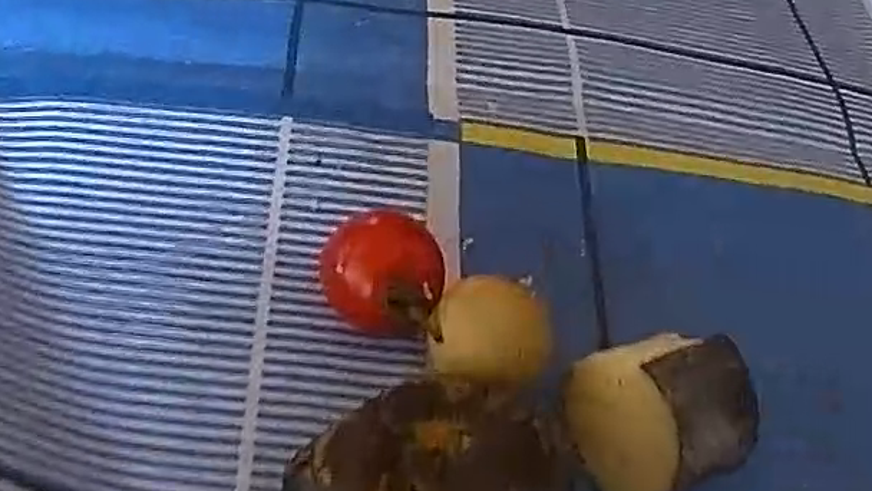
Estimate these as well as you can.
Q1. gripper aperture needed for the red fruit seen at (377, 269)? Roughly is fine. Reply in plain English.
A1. The red fruit seen at (377, 269) is roughly 1 inch across.

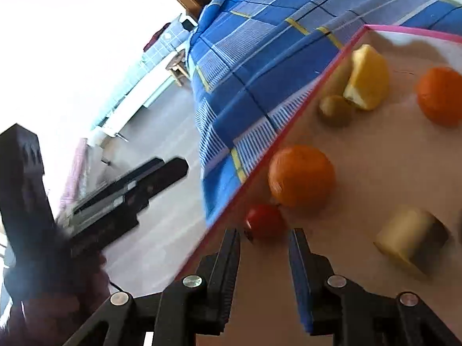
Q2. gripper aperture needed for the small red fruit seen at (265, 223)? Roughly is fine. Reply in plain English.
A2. The small red fruit seen at (265, 223) is roughly 1 inch across.

